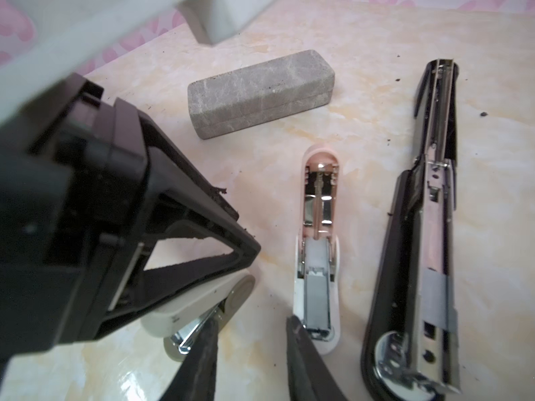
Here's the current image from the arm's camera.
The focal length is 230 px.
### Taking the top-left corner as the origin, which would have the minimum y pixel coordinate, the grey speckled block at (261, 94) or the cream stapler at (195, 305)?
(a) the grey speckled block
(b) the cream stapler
(a)

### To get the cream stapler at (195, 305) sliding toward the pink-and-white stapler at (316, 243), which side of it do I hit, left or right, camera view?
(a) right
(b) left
(b)

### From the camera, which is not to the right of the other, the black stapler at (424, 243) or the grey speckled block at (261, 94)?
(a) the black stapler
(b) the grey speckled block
(b)

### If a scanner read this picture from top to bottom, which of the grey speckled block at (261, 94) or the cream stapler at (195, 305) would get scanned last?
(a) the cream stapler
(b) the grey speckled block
(a)

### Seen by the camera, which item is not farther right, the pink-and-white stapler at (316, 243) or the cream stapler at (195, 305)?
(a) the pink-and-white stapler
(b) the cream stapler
(b)

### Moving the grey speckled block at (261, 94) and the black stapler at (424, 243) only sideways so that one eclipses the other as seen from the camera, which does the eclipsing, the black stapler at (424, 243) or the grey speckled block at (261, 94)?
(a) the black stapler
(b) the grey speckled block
(a)

